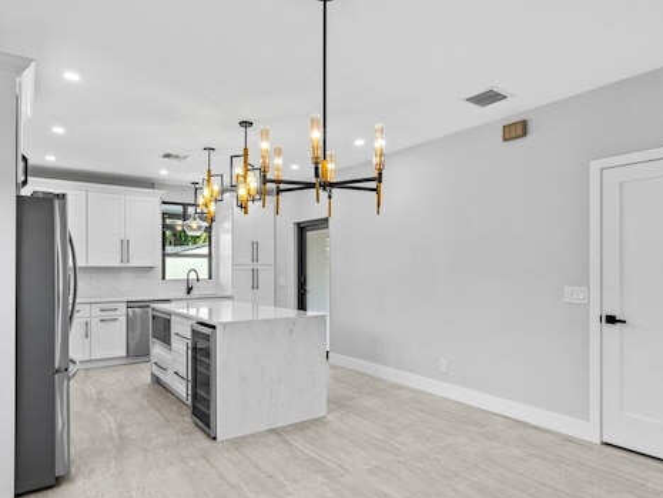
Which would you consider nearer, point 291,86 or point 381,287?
point 291,86

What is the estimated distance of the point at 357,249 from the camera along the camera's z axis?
19.4 ft

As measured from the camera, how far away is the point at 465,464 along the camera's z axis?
3025 mm

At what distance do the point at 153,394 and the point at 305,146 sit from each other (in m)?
3.16

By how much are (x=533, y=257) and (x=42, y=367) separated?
376 centimetres

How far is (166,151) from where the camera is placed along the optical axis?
17.4 ft

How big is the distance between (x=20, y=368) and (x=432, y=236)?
380 cm

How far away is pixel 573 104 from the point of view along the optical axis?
12.3 ft

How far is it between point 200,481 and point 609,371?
9.87 feet

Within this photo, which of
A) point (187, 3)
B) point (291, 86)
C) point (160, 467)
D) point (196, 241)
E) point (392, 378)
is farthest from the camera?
point (196, 241)

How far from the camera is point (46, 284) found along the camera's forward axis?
2635mm

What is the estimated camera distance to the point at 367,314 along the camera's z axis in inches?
225

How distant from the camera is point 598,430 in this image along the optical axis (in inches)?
136

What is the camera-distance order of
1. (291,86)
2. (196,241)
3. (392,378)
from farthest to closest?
(196,241), (392,378), (291,86)

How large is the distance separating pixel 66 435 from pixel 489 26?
139 inches

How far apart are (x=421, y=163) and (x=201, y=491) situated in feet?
12.6

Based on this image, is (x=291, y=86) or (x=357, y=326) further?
(x=357, y=326)

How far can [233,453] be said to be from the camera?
10.3 feet

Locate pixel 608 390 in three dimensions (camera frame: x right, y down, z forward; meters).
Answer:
(2.06, 1.06, 3.41)

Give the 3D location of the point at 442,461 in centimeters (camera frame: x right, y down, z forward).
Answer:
(76, 145, 306)

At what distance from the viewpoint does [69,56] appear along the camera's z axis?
9.67 feet

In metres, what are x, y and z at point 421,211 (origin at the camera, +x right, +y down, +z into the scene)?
(0.98, -0.40, 5.04)

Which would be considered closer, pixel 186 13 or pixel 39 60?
pixel 186 13
